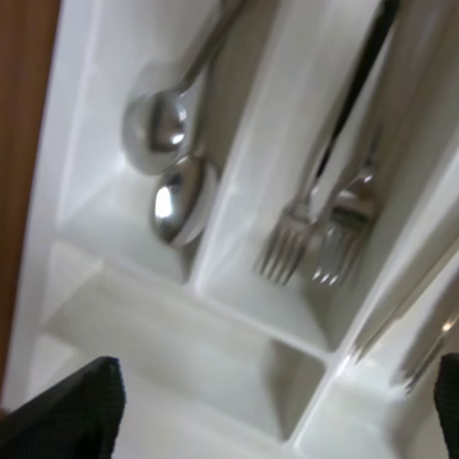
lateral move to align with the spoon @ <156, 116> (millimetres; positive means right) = -85
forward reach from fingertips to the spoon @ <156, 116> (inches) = 8
